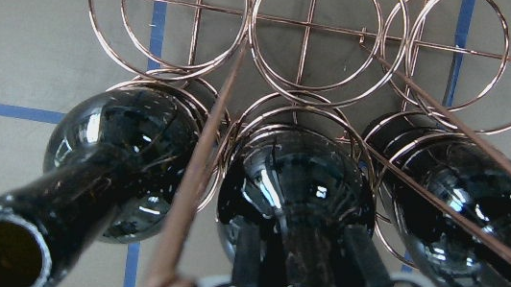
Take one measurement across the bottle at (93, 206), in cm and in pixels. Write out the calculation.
Physical size ≈ 5.2 cm
Endpoints: (44, 161), (130, 241)
Size in pixels = √((130 − 44)² + (241 − 161)²) = 117 px
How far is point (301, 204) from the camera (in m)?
0.16
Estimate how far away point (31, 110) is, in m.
0.36
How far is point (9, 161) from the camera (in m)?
0.37
